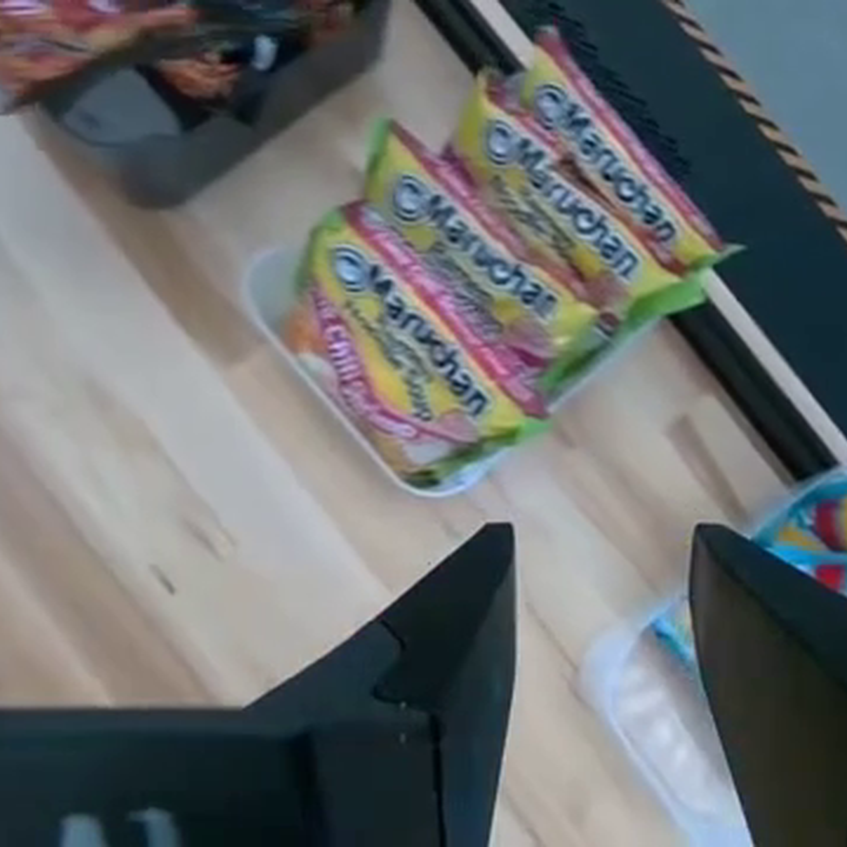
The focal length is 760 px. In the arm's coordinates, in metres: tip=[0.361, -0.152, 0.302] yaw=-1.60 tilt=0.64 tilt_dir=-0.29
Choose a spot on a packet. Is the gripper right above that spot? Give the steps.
Packet: at (438, 396)
Spot straight below the gripper: (446, 606)
Gap right in the image ≈ -0.014 m
Gap up in the image ≈ 0.087 m
Image right, in the arm's axes = (cos(yaw), sin(yaw)) = (cos(-1.60), sin(-1.60)) = (-0.029, -1.000)
Image up, in the arm's axes = (-sin(yaw), cos(yaw)) = (1.000, -0.029)
Move = gap right * image right + gap up * image up = -0.014 * (-0.029, -1.000) + 0.087 * (1.000, -0.029) = (0.087, 0.011) m
Target = tip + move = (0.361, -0.152) + (0.087, 0.011) = (0.448, -0.141) m
Length of the move = sqrt(0.087^2 + 0.011^2) = 0.088 m
Lined up (within 0.02 m)? 0.088 >= 0.02, so no
